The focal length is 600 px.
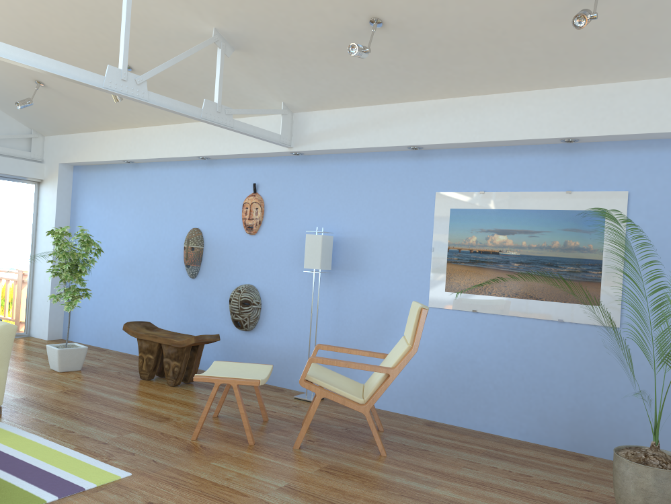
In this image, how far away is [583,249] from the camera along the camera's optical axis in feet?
13.9

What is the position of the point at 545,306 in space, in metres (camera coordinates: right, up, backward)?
(1.54, -0.40, -4.36)

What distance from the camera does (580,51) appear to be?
12.5 ft

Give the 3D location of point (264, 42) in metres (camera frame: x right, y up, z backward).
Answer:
(-0.54, 1.60, -4.58)

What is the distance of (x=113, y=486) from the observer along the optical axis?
3.12 m

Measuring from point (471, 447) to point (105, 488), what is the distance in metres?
2.41

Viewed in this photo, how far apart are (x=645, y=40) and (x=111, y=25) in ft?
13.0

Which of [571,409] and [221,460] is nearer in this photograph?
[221,460]

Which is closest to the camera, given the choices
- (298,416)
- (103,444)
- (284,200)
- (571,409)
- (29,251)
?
(103,444)

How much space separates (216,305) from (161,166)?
5.77 ft

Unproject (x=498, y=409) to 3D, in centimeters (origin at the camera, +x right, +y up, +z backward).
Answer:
(124, -119, -452)

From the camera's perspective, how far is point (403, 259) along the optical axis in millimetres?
5002

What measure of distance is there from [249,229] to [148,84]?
166 centimetres

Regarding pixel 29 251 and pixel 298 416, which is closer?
pixel 298 416

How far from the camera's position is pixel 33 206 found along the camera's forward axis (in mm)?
7570

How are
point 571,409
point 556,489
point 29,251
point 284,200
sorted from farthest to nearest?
point 29,251 → point 284,200 → point 571,409 → point 556,489

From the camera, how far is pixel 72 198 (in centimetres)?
754

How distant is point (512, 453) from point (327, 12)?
328 cm

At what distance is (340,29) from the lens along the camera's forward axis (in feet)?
13.8

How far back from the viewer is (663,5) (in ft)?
10.9

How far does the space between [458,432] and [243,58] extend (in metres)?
3.40

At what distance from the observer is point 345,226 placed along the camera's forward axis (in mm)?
5326
